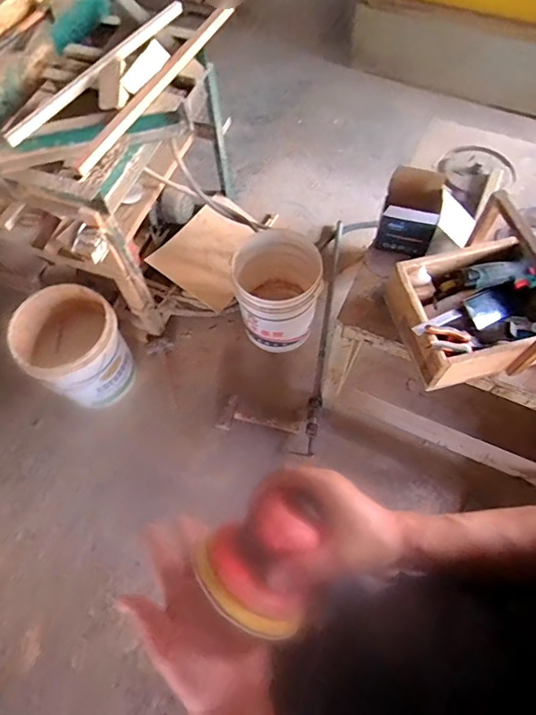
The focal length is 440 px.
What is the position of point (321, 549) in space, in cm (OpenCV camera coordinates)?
(4.5, 16.1, 37.4)

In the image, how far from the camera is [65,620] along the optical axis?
1.303 meters

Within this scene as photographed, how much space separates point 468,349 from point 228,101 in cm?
175.0

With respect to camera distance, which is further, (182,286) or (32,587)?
(182,286)

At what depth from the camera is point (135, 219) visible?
153.8 centimetres

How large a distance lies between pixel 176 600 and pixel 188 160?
71.63 inches

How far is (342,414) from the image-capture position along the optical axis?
1.533 m

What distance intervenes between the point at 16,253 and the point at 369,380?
1324 mm

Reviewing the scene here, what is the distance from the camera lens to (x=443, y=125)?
1.312m

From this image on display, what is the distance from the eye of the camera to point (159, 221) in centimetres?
179.6

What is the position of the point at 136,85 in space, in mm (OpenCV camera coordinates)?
(-328, -677, 1109)

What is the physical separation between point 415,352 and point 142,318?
3.339 ft

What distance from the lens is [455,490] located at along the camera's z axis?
1.465 metres

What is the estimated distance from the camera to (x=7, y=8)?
1.206m

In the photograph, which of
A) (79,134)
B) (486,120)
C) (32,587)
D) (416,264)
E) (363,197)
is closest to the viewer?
(416,264)

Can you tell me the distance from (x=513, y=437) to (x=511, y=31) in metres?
1.690

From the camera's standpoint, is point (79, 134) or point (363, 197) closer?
point (79, 134)

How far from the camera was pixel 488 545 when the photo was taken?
1.358 feet

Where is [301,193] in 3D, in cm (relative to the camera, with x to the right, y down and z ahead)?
(16.1, -78.8, 213.7)

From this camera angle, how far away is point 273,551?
372mm

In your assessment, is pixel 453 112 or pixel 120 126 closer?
pixel 120 126

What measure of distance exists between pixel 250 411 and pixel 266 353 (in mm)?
230

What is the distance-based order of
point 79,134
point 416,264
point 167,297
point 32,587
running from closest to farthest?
point 416,264 → point 79,134 → point 32,587 → point 167,297
